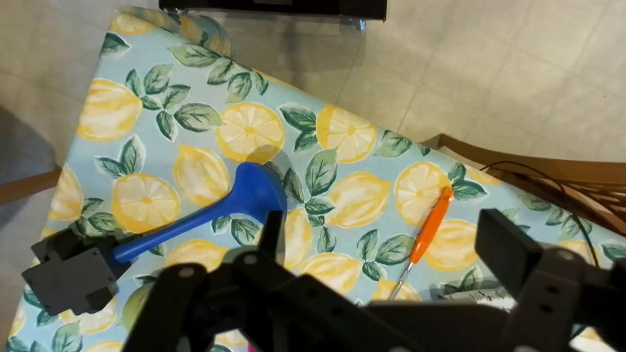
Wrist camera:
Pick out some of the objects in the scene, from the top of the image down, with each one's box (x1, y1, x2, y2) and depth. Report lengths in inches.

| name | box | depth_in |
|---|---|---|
| lemon print tablecloth | [6, 8, 591, 352] | 16.3 |
| brown wooden chair | [0, 166, 61, 206] | 36.7 |
| orange screwdriver | [389, 187, 453, 300] | 17.6 |

